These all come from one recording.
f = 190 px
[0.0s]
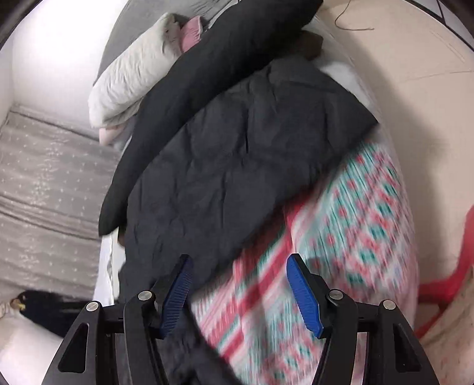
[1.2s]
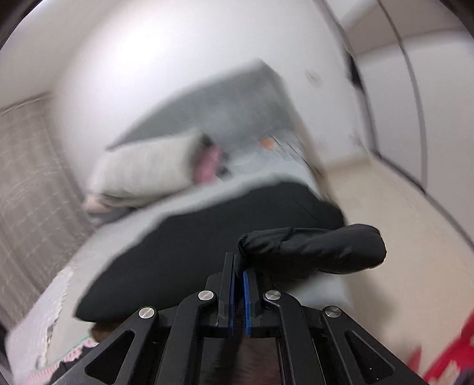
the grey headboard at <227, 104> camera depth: 48.2 in
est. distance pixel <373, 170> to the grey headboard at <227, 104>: 45.6 in
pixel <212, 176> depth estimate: 42.7 in
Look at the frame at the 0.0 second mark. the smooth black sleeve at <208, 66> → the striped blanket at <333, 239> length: 9.4 in
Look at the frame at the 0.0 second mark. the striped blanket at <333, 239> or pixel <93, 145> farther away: pixel <93, 145>
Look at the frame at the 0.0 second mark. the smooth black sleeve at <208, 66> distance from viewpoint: 8.2 in
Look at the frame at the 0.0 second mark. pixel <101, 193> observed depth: 81.6 in
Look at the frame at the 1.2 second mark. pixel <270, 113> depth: 47.7 in
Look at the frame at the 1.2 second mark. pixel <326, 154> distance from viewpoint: 53.7 in
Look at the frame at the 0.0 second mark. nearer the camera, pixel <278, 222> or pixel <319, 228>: pixel <319, 228>
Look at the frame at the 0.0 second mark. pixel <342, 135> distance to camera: 5.2 in
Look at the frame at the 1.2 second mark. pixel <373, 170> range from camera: 45.9 in
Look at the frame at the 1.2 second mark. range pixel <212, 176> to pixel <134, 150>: 21.9 in
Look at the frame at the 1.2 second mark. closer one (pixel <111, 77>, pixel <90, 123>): pixel <111, 77>
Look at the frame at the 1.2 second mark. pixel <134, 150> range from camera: 43.4 in
